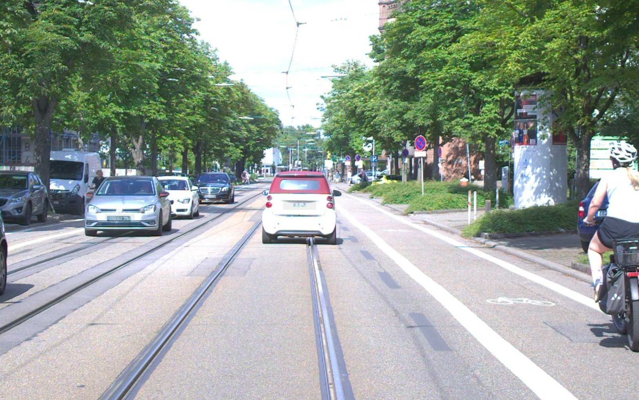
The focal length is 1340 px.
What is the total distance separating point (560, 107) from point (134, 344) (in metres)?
28.5

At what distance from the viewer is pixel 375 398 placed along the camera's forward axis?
9.09 m

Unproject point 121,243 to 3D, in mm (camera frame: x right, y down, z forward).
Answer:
(-4087, 892, 27713)

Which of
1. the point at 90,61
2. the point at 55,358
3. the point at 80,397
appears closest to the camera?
the point at 80,397

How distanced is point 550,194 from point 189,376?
29.8 m

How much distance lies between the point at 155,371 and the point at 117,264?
11.4m

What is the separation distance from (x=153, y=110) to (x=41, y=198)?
33301 mm

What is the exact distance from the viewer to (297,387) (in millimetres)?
9517

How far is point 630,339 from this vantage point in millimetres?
11514

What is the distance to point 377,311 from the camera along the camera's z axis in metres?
14.7

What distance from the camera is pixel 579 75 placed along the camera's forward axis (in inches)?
1395

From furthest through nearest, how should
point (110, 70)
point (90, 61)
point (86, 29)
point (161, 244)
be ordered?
point (110, 70) > point (90, 61) > point (86, 29) > point (161, 244)

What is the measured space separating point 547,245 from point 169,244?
26.8ft

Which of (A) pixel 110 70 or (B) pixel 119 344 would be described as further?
(A) pixel 110 70

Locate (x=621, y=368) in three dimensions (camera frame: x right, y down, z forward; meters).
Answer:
(2.45, 1.36, 10.99)

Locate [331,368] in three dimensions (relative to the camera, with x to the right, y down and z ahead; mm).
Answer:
(92, 1300, 10446)

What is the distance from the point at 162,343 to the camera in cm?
1190

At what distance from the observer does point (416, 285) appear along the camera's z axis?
18.3m

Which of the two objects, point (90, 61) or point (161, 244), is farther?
point (90, 61)

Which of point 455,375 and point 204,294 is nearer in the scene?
point 455,375

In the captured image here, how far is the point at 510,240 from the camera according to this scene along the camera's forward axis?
3112 cm

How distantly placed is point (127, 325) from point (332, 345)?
2311 mm

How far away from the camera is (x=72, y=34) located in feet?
142
